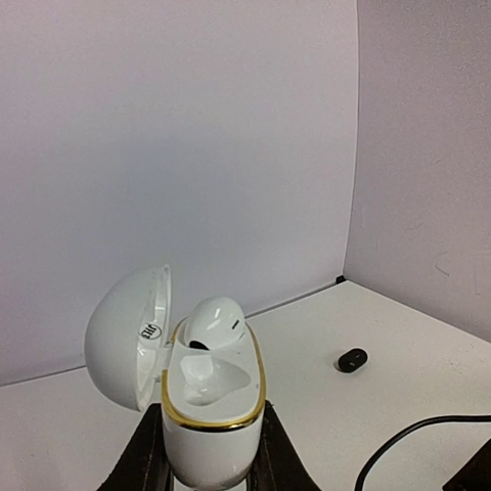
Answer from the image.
Tell me the distance from the viewpoint to the glossy white pebble-shaped charging case.
Answer: around 74mm
Set the gripper width for the white earbud: how wide is it?
Answer: around 16mm
